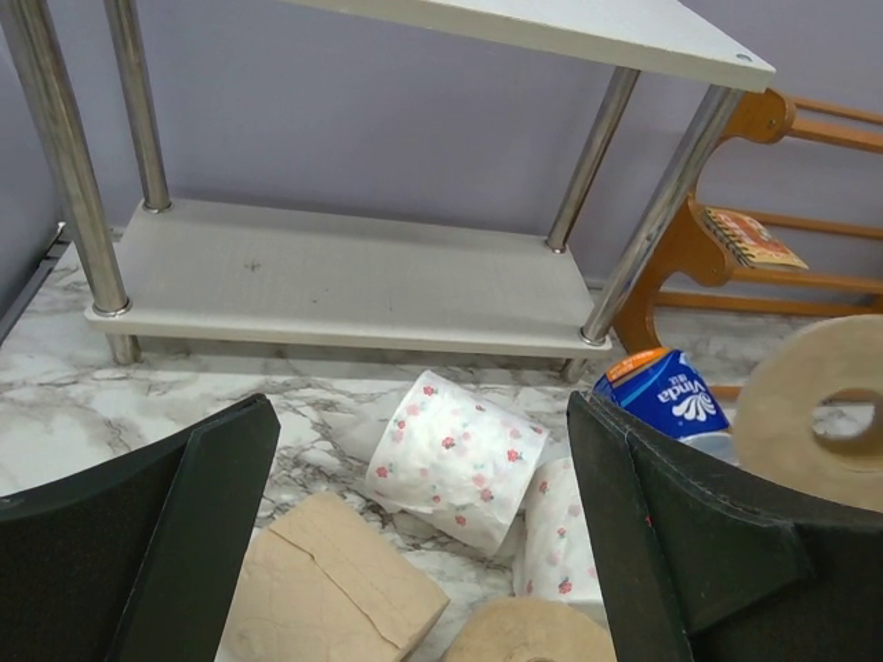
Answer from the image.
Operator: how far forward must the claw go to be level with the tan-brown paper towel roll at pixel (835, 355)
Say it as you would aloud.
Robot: three inches
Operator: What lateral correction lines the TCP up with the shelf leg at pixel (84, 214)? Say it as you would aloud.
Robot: ten inches left
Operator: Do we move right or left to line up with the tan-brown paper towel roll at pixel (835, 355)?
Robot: right
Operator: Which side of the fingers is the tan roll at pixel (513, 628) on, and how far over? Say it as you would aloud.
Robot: two inches right
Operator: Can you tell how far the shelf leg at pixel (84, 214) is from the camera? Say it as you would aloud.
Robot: sixteen inches
